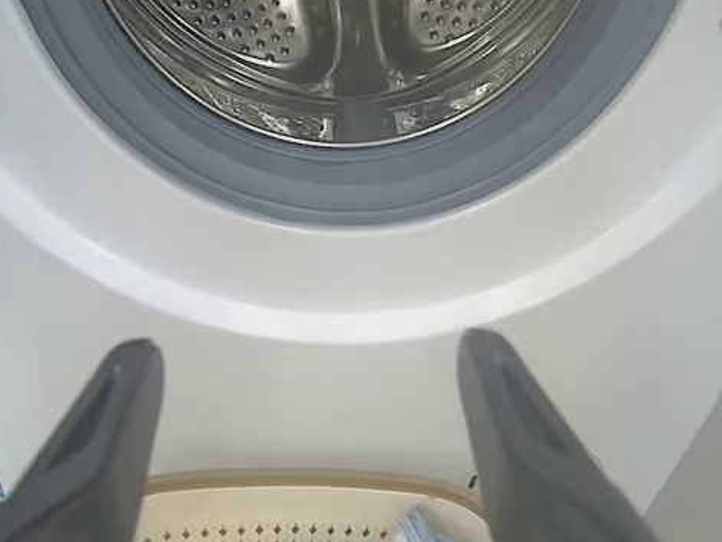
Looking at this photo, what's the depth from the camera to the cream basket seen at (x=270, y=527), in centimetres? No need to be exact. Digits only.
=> 45
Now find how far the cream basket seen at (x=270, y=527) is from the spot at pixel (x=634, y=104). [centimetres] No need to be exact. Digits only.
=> 31
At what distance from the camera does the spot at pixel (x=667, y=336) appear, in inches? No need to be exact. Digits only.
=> 17
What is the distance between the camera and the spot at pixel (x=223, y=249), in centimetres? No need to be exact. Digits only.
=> 42
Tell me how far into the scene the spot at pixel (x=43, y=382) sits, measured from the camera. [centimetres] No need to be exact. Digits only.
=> 43
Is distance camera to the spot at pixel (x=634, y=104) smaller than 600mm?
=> Yes.
